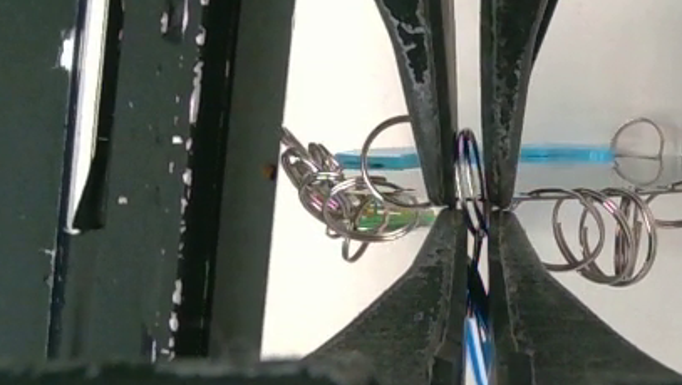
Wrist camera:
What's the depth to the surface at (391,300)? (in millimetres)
97 mm
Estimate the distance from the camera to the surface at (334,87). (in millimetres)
320 mm
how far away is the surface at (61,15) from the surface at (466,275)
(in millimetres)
301 mm
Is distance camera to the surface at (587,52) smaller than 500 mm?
yes
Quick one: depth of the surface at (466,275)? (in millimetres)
106 mm
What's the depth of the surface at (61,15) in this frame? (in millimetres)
354 mm
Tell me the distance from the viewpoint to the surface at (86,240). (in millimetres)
362 mm
